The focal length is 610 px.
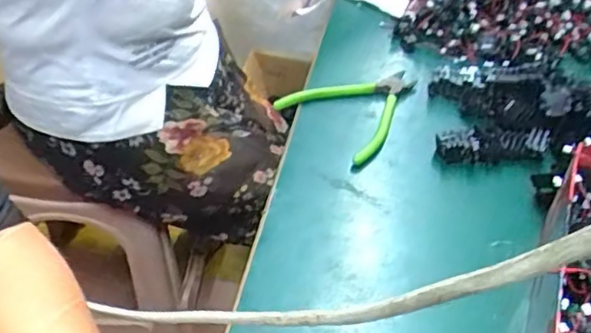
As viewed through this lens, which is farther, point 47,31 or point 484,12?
point 47,31

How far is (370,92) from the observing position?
0.599m

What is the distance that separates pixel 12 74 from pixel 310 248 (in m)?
0.552

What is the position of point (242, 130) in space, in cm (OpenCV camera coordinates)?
(-7.9, -5.5, 91.1)

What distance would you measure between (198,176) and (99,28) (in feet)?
0.768

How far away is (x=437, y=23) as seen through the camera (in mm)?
657

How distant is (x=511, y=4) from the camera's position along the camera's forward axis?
642mm

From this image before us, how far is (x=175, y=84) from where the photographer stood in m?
0.825

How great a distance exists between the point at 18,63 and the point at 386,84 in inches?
19.64

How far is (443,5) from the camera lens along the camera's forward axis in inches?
25.77

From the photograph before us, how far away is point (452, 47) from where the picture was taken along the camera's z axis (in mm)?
651

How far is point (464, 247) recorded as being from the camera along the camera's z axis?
0.463 meters

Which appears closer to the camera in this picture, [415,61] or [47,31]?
[415,61]

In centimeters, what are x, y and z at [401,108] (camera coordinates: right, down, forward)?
(10.2, -5.6, 58.2)

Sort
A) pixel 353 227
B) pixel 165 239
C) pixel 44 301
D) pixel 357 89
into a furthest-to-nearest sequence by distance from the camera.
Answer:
pixel 165 239 → pixel 357 89 → pixel 353 227 → pixel 44 301

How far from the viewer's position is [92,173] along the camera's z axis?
0.852 meters

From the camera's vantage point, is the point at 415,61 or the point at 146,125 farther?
the point at 146,125

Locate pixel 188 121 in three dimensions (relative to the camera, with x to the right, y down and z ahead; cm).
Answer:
(-14.9, -6.3, 84.3)

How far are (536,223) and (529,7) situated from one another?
0.277 meters

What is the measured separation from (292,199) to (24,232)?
0.212 metres

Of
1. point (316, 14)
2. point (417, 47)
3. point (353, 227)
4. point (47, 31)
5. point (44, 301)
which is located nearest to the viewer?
point (44, 301)

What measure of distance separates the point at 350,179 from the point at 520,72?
0.606ft

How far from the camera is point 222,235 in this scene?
96.2 cm
